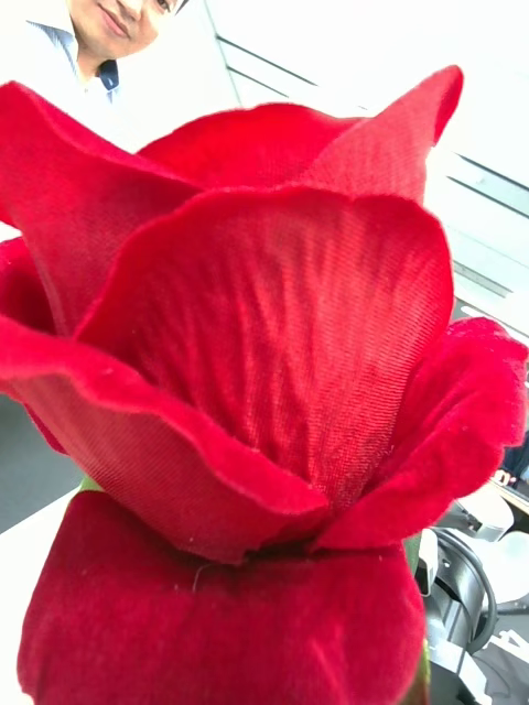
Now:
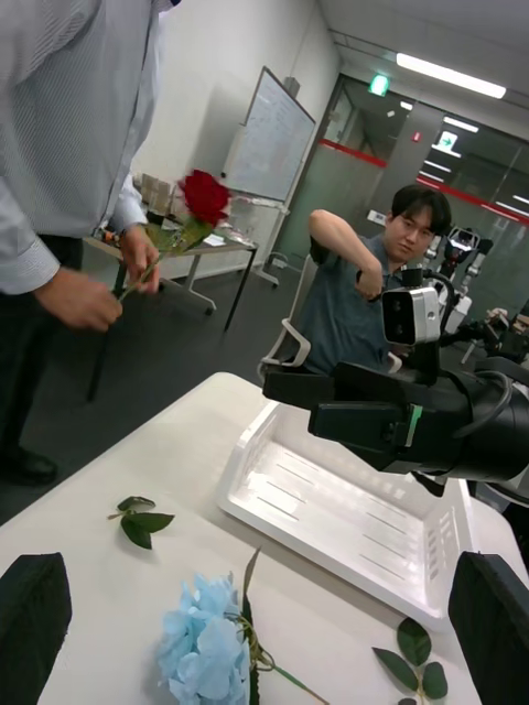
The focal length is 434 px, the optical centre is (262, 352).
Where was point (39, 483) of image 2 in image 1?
out of view
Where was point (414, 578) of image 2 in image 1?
out of view
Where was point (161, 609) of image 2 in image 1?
out of view
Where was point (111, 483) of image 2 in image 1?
out of view
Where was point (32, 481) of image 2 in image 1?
out of view
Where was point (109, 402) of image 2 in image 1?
out of view
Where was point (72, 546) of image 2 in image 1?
out of view
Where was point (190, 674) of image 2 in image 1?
out of view
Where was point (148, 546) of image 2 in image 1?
out of view
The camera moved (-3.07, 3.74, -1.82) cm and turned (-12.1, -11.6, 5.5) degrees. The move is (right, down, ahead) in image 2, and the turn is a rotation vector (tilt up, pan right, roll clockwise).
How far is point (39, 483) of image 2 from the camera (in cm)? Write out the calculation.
In image 1: out of view, so can't triangulate
Depth ≈ 153.9 cm
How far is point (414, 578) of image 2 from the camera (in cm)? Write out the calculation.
In image 1: out of view, so can't triangulate
Depth ≈ 65.1 cm
